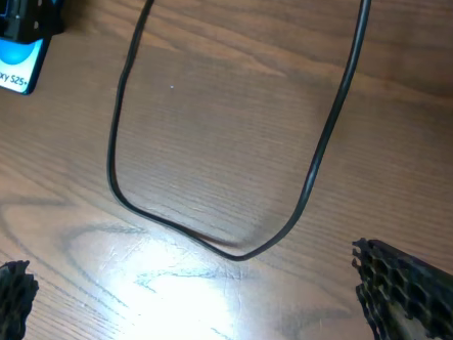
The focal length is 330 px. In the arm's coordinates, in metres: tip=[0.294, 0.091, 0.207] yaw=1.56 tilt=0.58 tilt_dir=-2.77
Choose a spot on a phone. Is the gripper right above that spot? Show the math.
Phone: pixel (12, 62)
Spot straight below the gripper: (238, 221)
Error right in the image ≈ -0.241 m
Error up in the image ≈ 0.166 m
Image right, in the arm's axes = (cos(yaw), sin(yaw)) = (cos(1.56), sin(1.56)) = (0.011, 1.000)
Image up, in the arm's axes = (-sin(yaw), cos(yaw)) = (-1.000, 0.011)
Move = error right × image right + error up × image up = -0.241 × (0.011, 1.000) + 0.166 × (-1.000, 0.011) = (-0.169, -0.239) m
Target = tip + move = (0.294, 0.091) + (-0.169, -0.239) = (0.125, -0.148) m
Distance to move = √((-0.169)² + (-0.239)²) = 0.293 m
Lined up (within 0.02 m)? 0.293 ≥ 0.02, so no
